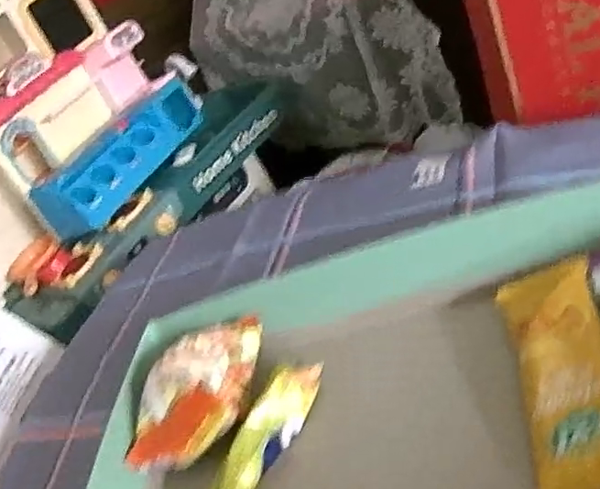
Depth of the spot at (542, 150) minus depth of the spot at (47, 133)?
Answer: -0.476 m
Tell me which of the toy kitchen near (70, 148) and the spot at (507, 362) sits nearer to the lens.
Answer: the spot at (507, 362)
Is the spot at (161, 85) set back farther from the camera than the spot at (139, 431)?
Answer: yes
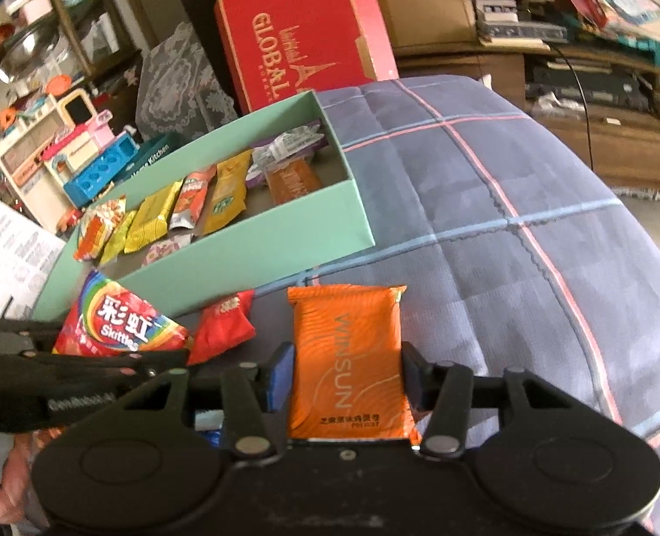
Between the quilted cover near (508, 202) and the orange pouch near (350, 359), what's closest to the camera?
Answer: the orange pouch
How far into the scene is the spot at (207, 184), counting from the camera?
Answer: 0.365 m
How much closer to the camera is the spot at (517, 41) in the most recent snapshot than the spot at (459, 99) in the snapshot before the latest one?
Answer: 0.491 m
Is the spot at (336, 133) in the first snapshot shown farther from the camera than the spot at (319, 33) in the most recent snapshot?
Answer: yes
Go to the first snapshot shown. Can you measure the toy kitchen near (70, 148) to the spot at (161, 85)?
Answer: 0.168 m
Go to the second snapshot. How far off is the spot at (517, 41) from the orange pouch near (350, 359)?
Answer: 0.721 m
